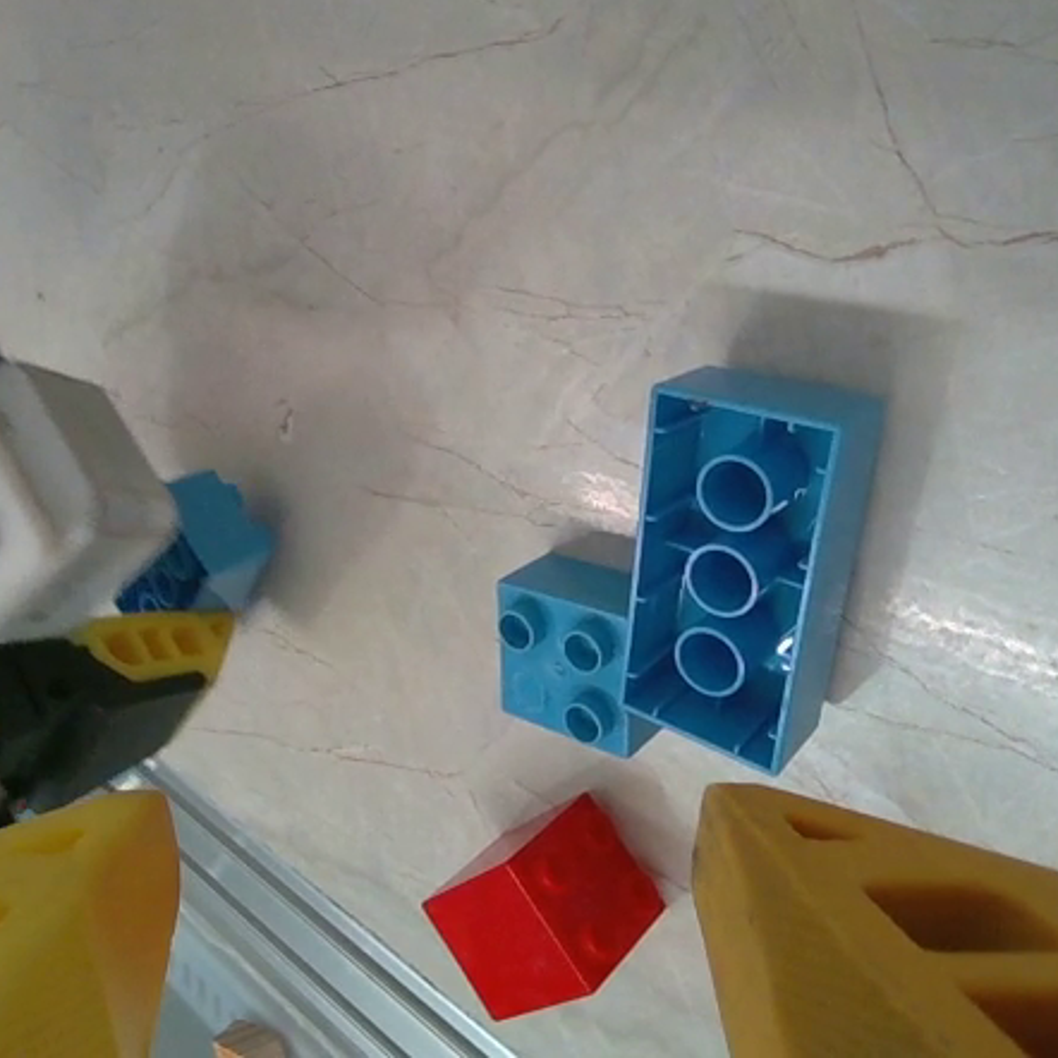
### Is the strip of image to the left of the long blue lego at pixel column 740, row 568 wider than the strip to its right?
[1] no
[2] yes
[2] yes

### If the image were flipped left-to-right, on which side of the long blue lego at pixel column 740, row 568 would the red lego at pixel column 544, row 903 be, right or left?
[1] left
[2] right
[2] right

